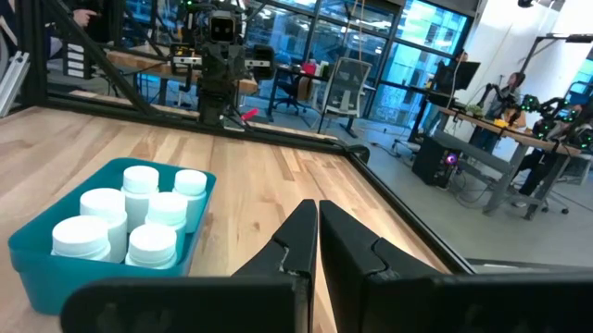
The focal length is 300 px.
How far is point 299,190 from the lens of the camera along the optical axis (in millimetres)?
565

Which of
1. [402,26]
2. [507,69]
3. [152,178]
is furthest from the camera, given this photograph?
[402,26]

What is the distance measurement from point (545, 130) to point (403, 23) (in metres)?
2.876

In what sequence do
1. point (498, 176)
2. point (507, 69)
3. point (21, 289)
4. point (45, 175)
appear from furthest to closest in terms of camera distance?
point (507, 69), point (498, 176), point (45, 175), point (21, 289)

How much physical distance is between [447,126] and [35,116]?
437.3 cm

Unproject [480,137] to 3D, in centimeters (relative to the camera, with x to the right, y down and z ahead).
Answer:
(215.6, -32.1, 346.1)

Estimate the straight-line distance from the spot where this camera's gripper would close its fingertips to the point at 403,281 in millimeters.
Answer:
66

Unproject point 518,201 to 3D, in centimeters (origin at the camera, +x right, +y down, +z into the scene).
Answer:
(244.9, 39.5, 325.5)

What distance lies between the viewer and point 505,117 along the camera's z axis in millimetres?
3338

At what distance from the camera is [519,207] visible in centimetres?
346.8

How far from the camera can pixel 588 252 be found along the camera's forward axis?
2812 millimetres

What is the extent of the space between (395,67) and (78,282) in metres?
5.485

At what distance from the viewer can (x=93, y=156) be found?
492mm

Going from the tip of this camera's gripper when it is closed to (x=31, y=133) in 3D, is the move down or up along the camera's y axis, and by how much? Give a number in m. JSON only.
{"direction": "up", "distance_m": 0.073}

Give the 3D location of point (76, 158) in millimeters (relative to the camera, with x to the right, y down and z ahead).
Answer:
(-346, -10, 475)

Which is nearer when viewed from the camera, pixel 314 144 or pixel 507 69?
pixel 314 144

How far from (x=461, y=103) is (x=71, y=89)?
4.541 m

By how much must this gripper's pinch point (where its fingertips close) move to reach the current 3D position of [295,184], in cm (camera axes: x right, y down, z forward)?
(-0.8, 1.9, 47.3)

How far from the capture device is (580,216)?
12.235ft

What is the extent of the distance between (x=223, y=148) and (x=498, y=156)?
10.774ft

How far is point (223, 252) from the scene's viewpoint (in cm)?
35.6

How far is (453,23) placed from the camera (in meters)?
4.864

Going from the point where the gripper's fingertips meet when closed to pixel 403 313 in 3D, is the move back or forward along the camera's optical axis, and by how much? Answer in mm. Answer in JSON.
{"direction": "back", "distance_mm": 65}

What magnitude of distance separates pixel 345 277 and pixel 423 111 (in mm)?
5079

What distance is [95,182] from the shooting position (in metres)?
0.335

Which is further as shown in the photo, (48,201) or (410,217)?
(410,217)

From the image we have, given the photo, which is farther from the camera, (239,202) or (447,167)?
(447,167)
